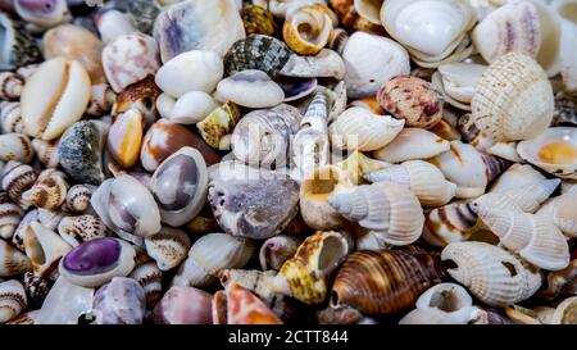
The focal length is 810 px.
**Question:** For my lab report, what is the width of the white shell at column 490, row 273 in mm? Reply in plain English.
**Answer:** Looks like 13 mm.

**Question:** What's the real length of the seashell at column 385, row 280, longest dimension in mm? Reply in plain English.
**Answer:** 26 mm.

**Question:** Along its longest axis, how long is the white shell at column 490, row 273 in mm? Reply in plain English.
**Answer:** Around 24 mm, longest side.

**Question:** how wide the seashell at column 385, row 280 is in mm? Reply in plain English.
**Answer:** Probably around 15 mm.

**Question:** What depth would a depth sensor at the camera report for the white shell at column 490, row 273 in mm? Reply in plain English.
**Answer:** Depth: 191 mm.

